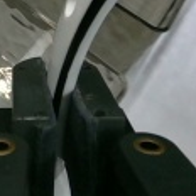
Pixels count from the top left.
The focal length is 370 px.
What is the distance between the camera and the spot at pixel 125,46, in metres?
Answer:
I'd say 0.291 m.
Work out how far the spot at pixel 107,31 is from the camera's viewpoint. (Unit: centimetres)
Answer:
The depth is 28.6 cm.
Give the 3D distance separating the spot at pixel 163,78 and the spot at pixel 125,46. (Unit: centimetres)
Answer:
Approximately 7.0 cm.
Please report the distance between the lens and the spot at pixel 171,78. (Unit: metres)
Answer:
Roughly 0.350 m.
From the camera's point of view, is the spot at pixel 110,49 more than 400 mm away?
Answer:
no
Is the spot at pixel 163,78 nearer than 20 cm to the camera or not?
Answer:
no
